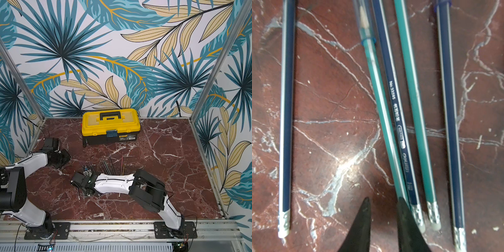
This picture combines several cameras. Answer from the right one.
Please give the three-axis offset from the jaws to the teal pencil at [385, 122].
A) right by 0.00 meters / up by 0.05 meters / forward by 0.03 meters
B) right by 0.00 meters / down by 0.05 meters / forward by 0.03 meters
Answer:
A
